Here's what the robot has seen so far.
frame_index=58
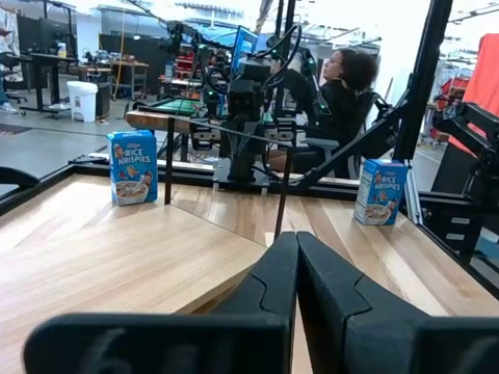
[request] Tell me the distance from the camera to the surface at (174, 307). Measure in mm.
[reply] Roughly 312mm.
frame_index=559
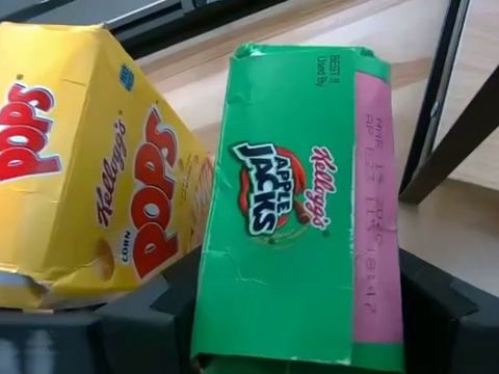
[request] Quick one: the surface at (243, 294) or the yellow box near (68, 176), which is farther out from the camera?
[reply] That's the yellow box near (68, 176).
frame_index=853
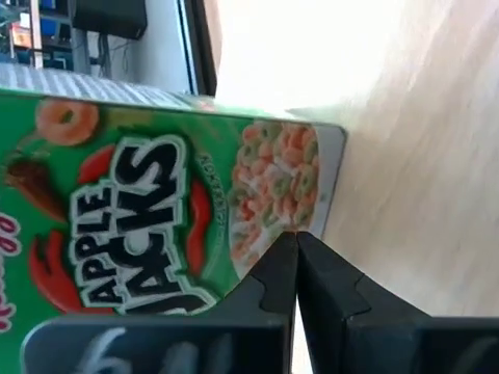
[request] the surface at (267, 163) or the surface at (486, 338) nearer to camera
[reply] The surface at (486, 338), by the look of it.
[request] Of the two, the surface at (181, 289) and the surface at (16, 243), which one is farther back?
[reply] The surface at (181, 289) is the more distant one.
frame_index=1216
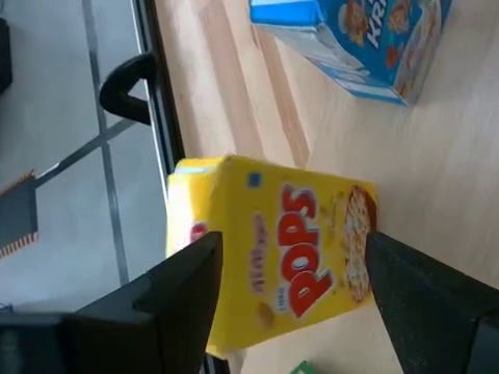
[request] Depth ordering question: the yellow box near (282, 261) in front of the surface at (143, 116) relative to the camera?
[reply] yes
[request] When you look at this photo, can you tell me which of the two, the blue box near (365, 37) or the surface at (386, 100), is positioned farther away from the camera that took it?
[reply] The surface at (386, 100) is further away.
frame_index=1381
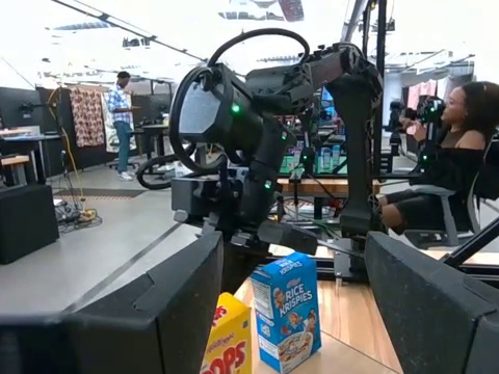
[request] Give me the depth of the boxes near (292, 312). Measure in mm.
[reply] About 399mm.
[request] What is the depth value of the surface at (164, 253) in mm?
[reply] The camera is 3050mm from the surface at (164, 253).
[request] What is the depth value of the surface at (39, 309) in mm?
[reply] The camera is 2257mm from the surface at (39, 309).
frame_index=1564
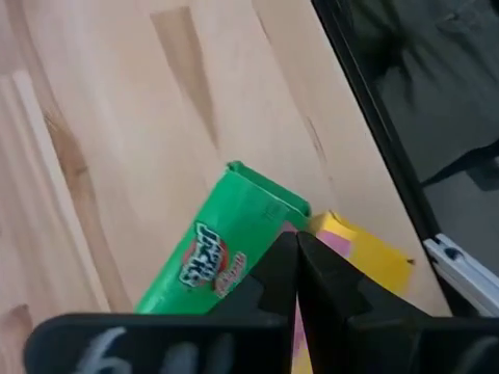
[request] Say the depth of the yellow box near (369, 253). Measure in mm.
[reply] It's about 138mm away.
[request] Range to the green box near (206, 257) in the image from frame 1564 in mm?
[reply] Depth: 125mm.
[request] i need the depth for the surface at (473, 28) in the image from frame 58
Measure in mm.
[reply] I'd say 3738mm.
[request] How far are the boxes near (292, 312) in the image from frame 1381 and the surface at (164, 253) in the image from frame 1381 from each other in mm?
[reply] Just about 2807mm.
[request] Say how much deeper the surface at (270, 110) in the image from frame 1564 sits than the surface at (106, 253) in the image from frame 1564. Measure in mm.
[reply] The surface at (270, 110) in the image from frame 1564 is farther by 39mm.
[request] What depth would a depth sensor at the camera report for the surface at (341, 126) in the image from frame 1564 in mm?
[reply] Roughly 286mm.
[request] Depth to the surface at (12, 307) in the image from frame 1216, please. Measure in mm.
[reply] That's 2475mm.
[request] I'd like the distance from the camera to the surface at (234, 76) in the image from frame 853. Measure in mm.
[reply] The camera is 186mm from the surface at (234, 76) in the image from frame 853.
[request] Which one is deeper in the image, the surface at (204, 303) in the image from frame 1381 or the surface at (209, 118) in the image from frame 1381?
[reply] The surface at (209, 118) in the image from frame 1381 sits farther back.
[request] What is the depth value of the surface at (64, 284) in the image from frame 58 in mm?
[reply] 327mm, roughly.
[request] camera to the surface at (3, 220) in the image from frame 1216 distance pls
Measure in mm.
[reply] I'd estimate 2684mm.
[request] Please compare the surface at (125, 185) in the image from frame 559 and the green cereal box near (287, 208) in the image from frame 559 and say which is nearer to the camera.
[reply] Pretty sure it's the green cereal box near (287, 208) in the image from frame 559.
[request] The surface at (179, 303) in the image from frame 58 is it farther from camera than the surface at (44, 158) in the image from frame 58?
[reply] no
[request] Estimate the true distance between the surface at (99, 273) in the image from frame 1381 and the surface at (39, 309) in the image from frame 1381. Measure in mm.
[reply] Roughly 520mm in a straight line.
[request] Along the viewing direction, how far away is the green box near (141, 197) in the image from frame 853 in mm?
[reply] It's roughly 92mm from the lens.
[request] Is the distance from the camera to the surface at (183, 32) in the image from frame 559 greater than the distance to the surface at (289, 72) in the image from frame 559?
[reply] yes
